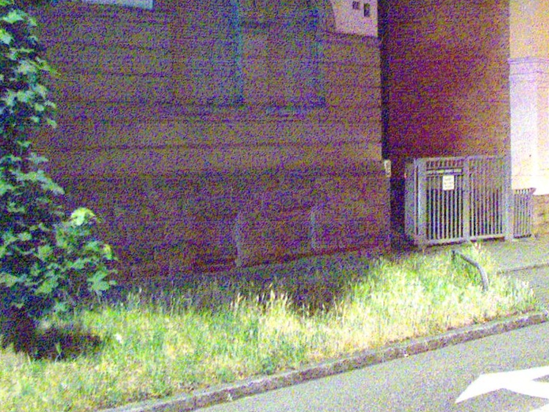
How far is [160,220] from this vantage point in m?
8.82

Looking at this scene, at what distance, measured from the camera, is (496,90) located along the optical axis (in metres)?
15.3

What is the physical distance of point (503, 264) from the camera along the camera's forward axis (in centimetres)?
1080

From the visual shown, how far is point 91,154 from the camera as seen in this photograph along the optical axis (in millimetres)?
8239

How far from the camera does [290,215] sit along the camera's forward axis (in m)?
10.4

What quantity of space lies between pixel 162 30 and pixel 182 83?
732mm

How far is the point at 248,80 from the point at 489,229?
635 cm

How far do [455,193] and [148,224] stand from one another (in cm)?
634

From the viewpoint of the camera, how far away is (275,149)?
10061mm

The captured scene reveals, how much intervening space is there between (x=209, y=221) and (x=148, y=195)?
3.46ft

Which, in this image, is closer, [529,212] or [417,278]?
[417,278]

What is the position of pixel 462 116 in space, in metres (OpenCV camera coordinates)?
(4.14, -1.91, 15.98)

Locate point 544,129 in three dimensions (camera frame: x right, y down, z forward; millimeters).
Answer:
(5488, -1501, 14764)

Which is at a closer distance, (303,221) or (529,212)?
(303,221)

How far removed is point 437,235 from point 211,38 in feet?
18.6

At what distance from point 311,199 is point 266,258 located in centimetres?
111

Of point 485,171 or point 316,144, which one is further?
point 485,171

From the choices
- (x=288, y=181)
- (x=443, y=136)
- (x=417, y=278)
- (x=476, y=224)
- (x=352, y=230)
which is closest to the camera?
(x=417, y=278)

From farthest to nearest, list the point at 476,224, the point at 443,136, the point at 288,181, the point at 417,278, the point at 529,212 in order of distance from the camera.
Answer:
the point at 443,136 → the point at 529,212 → the point at 476,224 → the point at 288,181 → the point at 417,278

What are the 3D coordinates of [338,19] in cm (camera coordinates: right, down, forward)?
(95, -269, 1077)

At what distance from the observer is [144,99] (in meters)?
8.67

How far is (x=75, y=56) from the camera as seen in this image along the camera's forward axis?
26.4 feet

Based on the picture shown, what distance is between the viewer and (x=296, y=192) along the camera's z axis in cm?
1025
